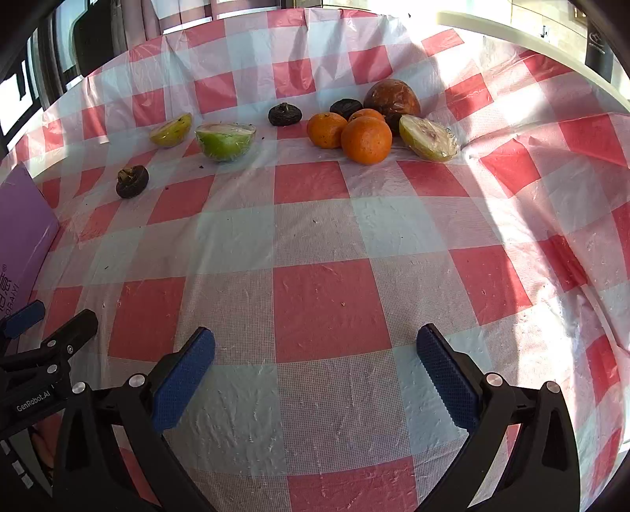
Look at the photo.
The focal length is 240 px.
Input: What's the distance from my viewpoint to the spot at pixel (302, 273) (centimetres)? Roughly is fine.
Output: Estimated at 14 cm.
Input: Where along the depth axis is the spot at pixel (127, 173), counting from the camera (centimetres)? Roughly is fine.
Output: Maybe 18 cm.
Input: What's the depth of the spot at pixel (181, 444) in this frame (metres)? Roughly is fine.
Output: Maybe 0.08 m.
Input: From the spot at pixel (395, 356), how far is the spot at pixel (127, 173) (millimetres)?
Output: 280 mm
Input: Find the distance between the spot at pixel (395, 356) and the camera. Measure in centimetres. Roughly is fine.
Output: The depth is 11 cm.
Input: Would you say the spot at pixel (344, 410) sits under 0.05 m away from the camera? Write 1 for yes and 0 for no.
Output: 0
